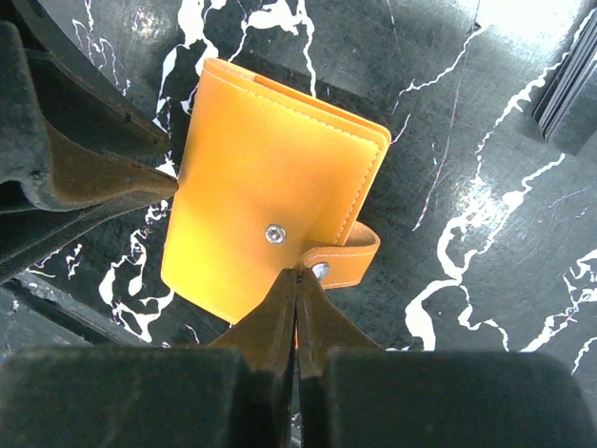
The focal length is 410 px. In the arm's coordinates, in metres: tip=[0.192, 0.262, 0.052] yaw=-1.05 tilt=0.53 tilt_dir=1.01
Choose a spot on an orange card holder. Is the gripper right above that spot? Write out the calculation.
Orange card holder: at (282, 157)
Where the gripper would land: (305, 258)
Error right in the picture ≈ -0.010 m
Error up in the picture ≈ 0.039 m
Picture right, in the arm's axes = (cos(yaw), sin(yaw)) = (cos(-1.05), sin(-1.05)) = (0.498, -0.867)
Picture up, in the arm's axes = (-sin(yaw), cos(yaw)) = (0.867, 0.498)
Move = error right × picture right + error up × picture up = -0.010 × (0.498, -0.867) + 0.039 × (0.867, 0.498) = (0.029, 0.028) m
Target = tip + move = (0.192, 0.262) + (0.029, 0.028) = (0.221, 0.290) m
Length of the move = √(0.029² + 0.028²) = 0.040 m
Lined up (within 0.02 m)? 0.040 ≥ 0.02, so no
